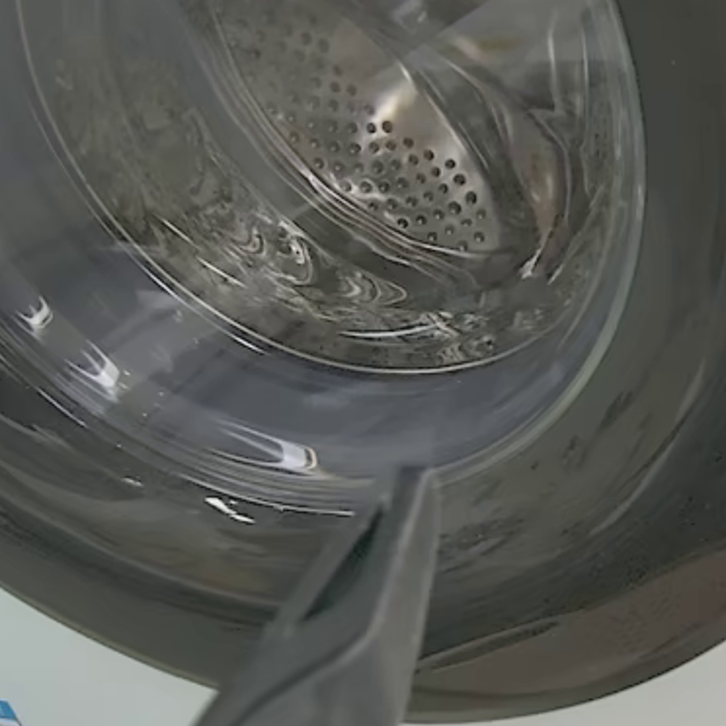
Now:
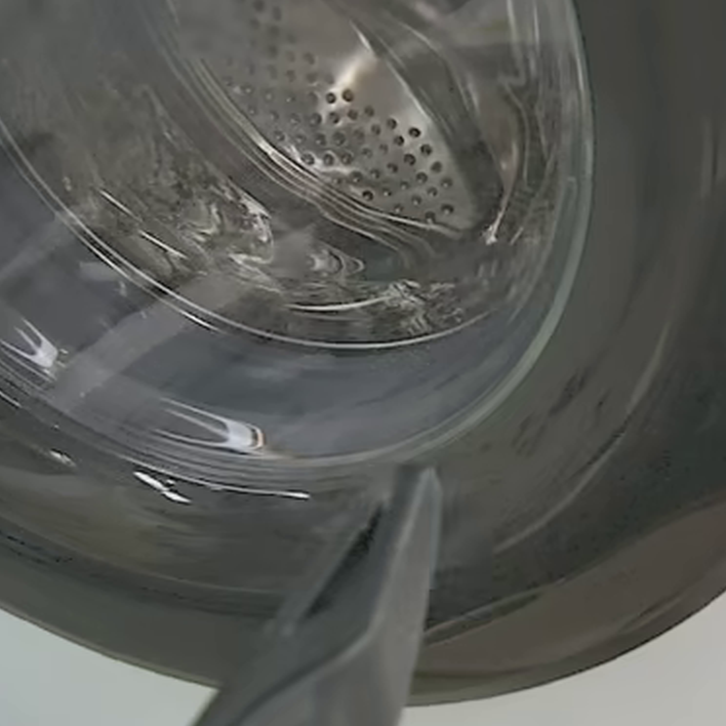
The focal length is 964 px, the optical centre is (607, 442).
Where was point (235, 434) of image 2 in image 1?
[289, 455]
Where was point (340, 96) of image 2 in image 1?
[380, 127]
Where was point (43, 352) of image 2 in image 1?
[106, 373]
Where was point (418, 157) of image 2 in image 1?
[452, 187]
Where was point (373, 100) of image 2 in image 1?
[412, 131]
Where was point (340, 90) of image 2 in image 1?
[380, 121]
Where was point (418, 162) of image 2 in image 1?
[451, 192]
